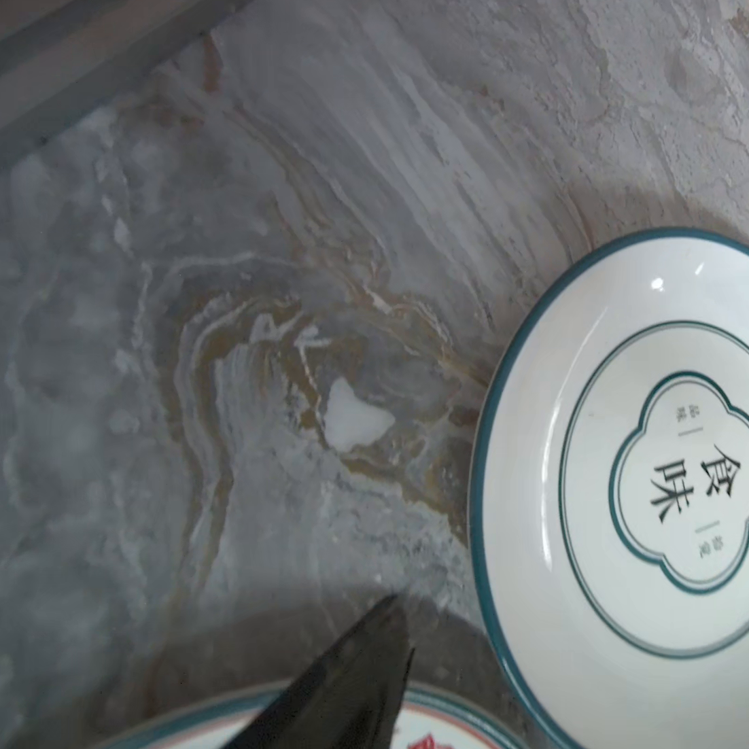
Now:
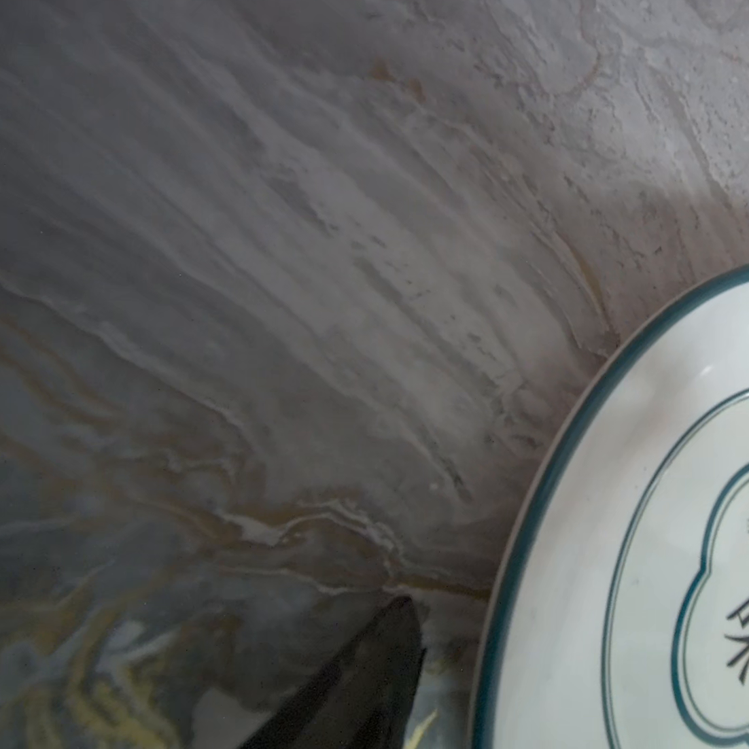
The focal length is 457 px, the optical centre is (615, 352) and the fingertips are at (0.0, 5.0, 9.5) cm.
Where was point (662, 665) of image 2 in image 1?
[602, 482]
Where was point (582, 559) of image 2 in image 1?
[552, 390]
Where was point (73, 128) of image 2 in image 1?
[340, 91]
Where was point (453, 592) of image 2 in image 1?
[475, 380]
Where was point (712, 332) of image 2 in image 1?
[659, 266]
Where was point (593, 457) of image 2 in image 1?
[566, 324]
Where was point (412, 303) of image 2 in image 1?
[481, 212]
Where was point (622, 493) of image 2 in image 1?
[585, 354]
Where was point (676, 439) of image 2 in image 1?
[629, 334]
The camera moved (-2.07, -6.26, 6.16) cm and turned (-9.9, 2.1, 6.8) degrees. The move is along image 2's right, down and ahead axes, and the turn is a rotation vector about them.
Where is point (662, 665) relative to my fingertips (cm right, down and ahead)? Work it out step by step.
In image 1: (602, 482)
Lens distortion: small
Without the rotation = (602, 482) rotated by (9.9, -2.1, -6.8) degrees = (596, 402)
Shift in y = 402 - 665 = -263 px
Pixels from centre = 402 - 352 = 50 px
Depth = (focal length * move down - pixels from centre * move ahead) / shift = (457 * (-6.26) - 50 * 6.16) / (-263) = (-2860.82 - 308) / (-263) = -3168.82 / (-263) = 12.0 cm
Right of the camera ~ 1.3 cm
Down from the camera ~ 7.7 cm
Offset = (right, down, depth) - fingertips = (1.3, 7.7, 12.0) - (0.0, 5.0, 9.5) = (1.3, 2.7, 2.5) cm
Between the fingers? no
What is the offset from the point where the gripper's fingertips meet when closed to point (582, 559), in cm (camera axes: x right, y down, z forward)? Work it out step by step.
In image 1: (552, 390)
Lens distortion: small
Without the rotation = (552, 390) rotated by (9.9, -2.1, -6.8) degrees = (535, 319)
Shift in y = 319 - 559 = -240 px
Pixels from centre = 319 - 352 = -33 px
Depth = (focal length * move down - pixels from centre * move ahead) / shift = (457 * (-6.26) - (-33) * 6.16) / (-240) = (-2860.82 - (-203.28)) / (-240) = -2657.54 / (-240) = 11.1 cm
Right of the camera ~ -0.8 cm
Down from the camera ~ 4.7 cm
Offset = (right, down, depth) - fingertips = (-0.8, 4.7, 11.1) - (0.0, 5.0, 9.5) = (-0.8, -0.3, 1.6) cm
Between the fingers? no
